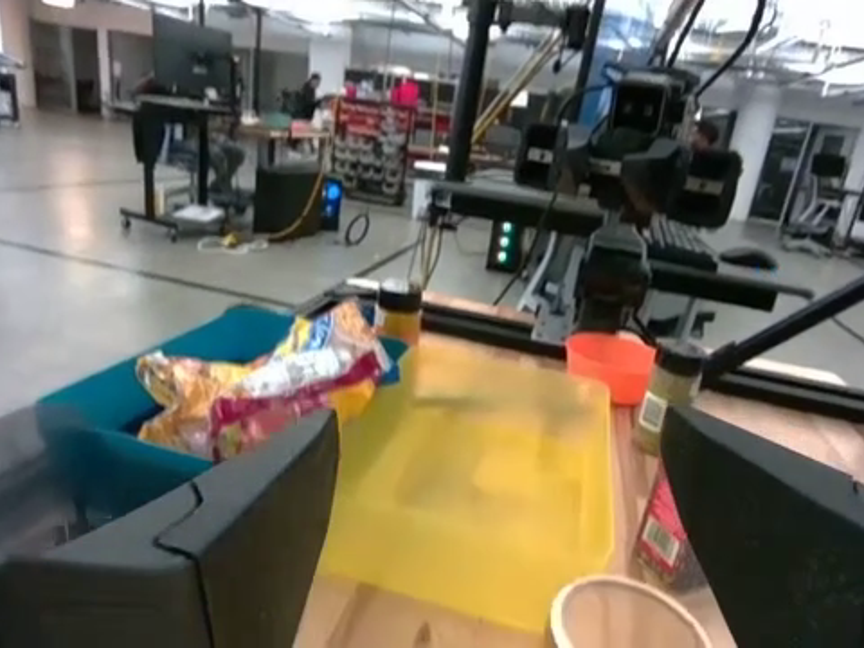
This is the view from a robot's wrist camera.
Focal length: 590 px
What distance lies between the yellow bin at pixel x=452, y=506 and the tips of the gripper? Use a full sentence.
The gap between the jaw tips and the yellow bin at pixel x=452, y=506 is about 0.348 m.
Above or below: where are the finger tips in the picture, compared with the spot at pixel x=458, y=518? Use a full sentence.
The finger tips appear above the spot at pixel x=458, y=518 in the picture.
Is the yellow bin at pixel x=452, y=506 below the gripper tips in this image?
Yes.
